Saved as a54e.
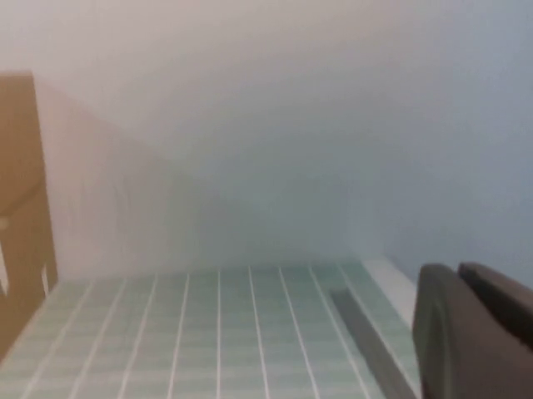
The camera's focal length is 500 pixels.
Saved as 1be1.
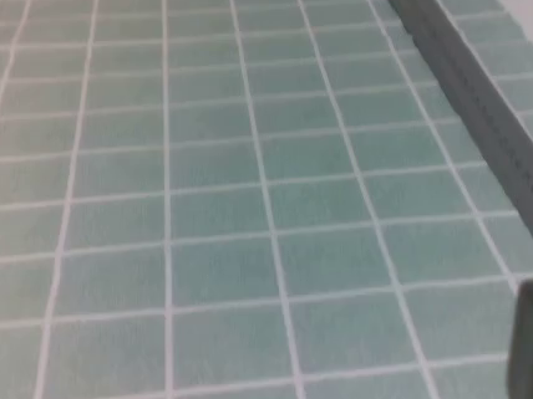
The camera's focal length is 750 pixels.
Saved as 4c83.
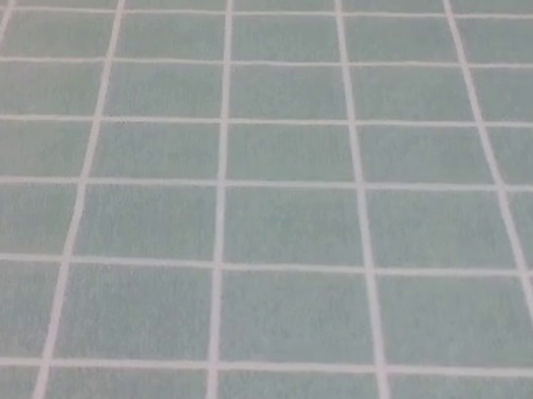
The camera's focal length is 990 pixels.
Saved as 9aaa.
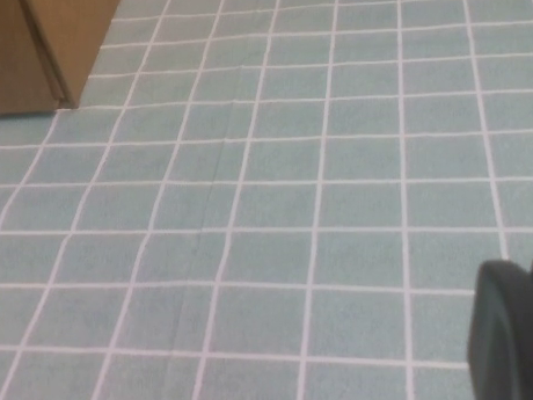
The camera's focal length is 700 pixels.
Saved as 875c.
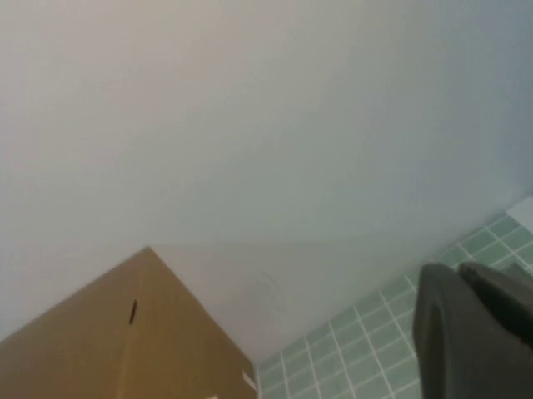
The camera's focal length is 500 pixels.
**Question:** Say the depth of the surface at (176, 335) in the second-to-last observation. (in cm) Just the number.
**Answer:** 35.4

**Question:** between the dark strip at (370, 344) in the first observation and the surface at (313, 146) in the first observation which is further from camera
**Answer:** surface at (313, 146) in the first observation

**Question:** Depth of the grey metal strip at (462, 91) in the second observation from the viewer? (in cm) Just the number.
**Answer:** 44.5

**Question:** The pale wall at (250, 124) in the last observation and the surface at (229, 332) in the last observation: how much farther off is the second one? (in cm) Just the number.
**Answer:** 16.3

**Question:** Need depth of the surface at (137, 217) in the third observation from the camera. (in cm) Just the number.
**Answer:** 33.7

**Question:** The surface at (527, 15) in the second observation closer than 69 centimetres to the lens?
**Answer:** yes

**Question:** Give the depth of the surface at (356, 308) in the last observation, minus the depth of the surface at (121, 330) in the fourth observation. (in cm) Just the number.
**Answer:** 44.3

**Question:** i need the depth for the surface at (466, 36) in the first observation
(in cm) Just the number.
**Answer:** 69.1

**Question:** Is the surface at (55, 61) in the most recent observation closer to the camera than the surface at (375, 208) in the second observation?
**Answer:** no

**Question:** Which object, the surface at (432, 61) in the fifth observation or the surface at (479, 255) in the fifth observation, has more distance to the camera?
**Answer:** surface at (479, 255) in the fifth observation

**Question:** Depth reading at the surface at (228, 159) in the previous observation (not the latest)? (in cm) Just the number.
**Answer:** 44.5

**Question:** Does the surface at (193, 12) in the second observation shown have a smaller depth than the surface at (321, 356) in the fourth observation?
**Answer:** no

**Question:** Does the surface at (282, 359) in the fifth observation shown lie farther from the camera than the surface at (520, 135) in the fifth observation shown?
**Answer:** yes

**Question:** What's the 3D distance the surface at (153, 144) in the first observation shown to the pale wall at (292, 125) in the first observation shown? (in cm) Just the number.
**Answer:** 19.8

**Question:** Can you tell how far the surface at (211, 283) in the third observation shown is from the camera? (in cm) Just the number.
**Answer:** 31.4

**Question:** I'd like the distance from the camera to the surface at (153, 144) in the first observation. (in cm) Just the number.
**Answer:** 70.8

